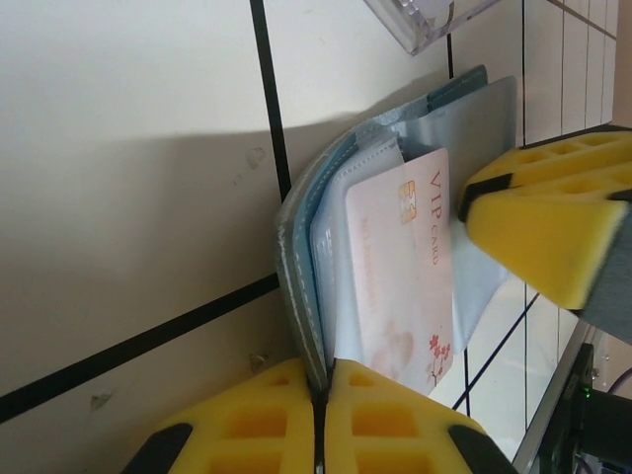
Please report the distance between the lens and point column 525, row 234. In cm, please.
11.4 centimeters.
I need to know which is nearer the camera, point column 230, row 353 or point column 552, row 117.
Point column 230, row 353.
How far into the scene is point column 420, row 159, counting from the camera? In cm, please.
11.8 centimeters.
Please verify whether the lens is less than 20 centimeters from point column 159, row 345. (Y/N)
Y.
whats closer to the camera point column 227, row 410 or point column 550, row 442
Point column 227, row 410.
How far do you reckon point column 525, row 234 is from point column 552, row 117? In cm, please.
22.2 centimeters.
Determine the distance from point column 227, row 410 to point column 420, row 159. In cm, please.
8.7 centimeters.
